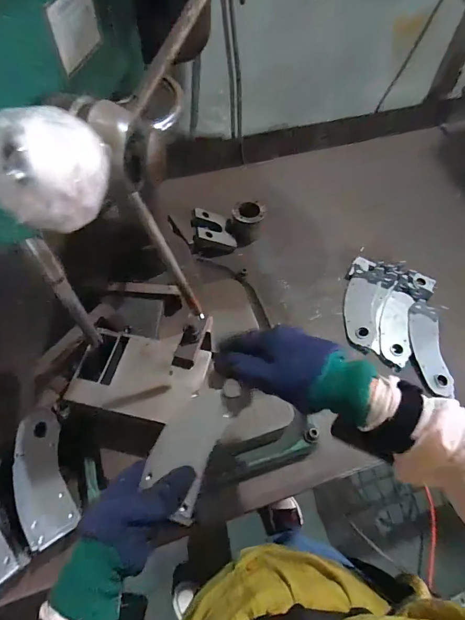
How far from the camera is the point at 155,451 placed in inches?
15.45

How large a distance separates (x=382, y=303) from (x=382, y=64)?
3.406 ft

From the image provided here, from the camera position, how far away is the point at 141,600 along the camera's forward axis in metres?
0.374

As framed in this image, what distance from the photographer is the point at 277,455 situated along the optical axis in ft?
1.933

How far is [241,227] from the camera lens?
0.811 metres

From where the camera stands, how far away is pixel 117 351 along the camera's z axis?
1.794ft

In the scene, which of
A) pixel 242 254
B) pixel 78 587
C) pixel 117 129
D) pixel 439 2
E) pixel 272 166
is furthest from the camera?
pixel 439 2

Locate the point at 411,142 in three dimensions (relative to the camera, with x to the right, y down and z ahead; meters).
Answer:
(0.507, -0.474, 1.038)

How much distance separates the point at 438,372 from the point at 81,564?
25.17 inches

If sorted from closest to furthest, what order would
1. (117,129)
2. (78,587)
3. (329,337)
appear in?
(117,129)
(78,587)
(329,337)

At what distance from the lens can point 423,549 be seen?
113.1 centimetres

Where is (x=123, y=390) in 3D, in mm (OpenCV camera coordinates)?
(-151, 112, 511)

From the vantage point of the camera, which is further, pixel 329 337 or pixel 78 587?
pixel 329 337

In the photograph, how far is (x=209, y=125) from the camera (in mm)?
1303

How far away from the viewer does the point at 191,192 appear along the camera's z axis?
2.949 feet

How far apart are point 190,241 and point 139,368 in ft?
1.134

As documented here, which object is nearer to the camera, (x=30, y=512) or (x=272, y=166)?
(x=30, y=512)

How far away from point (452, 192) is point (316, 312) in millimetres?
530

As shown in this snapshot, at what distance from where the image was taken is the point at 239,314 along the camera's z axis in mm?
661

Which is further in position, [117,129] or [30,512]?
[30,512]

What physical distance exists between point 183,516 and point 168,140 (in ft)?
4.077

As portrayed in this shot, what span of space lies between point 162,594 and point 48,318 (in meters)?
0.913

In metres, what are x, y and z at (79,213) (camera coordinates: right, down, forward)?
(-0.053, -0.033, 0.128)
